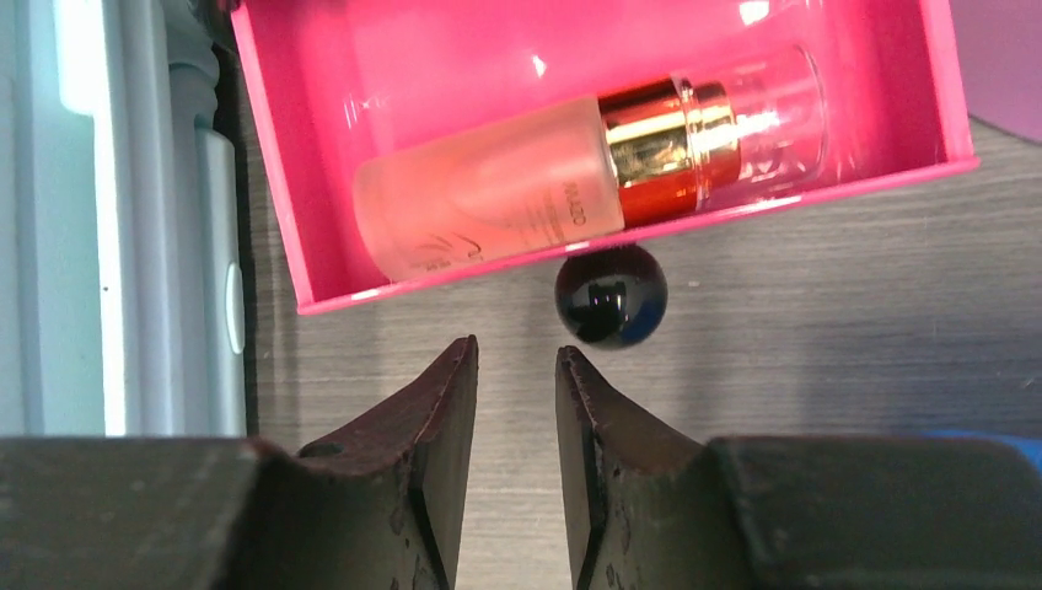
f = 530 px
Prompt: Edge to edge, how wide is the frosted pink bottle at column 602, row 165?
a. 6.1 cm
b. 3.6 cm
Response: b

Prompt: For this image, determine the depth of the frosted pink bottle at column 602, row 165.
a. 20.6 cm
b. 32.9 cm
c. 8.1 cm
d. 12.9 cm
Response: d

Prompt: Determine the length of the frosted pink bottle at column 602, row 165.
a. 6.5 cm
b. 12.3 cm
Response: b

